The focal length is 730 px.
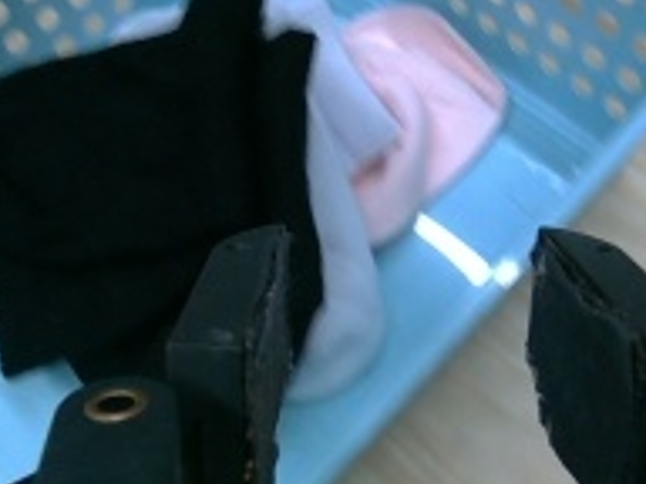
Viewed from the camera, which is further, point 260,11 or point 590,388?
point 260,11

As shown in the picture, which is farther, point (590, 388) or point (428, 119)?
point (428, 119)

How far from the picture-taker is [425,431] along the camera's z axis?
241 mm

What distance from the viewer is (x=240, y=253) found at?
0.093 meters

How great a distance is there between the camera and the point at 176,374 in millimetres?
72

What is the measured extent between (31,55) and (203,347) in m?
0.252

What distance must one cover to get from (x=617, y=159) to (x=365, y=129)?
100mm

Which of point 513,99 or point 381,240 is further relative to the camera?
point 513,99

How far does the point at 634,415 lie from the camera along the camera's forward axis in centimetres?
7.1

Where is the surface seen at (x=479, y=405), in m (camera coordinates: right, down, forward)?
(0.052, 0.055, 0.243)

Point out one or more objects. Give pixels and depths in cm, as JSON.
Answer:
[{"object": "black cloth", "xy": [102, 152], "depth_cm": 25.1}, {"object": "pink cloth", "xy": [425, 89], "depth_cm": 28.0}]

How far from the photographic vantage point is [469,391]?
0.245 m

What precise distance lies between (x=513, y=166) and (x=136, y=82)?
141mm

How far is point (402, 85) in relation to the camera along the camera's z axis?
0.907ft

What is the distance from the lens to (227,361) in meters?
0.071

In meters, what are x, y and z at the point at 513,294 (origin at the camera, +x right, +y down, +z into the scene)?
(0.068, 0.018, 0.258)

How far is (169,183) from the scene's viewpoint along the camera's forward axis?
9.54 inches

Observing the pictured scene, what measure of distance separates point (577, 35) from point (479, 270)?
9.0 cm
